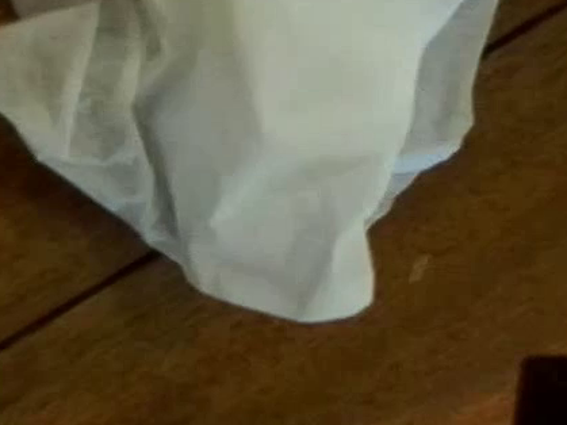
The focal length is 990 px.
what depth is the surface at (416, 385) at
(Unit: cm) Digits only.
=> 26.9
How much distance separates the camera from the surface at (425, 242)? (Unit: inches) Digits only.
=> 10.2
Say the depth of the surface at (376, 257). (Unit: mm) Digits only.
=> 250
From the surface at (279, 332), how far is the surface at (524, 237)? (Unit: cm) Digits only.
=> 7.6
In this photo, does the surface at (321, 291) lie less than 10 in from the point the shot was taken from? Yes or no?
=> yes
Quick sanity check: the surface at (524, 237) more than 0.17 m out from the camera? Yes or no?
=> yes
